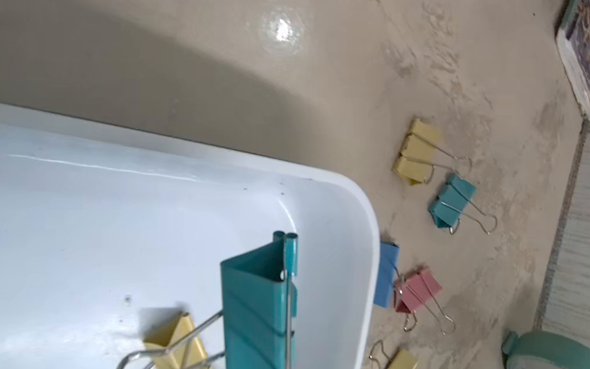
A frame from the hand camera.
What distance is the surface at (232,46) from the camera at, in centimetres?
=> 24.3
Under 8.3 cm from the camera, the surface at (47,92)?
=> nope
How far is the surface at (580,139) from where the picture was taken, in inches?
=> 25.1
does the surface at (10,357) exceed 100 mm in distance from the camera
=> yep
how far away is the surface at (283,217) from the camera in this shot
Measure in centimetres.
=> 26.0
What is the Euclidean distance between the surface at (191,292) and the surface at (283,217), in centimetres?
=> 7.3
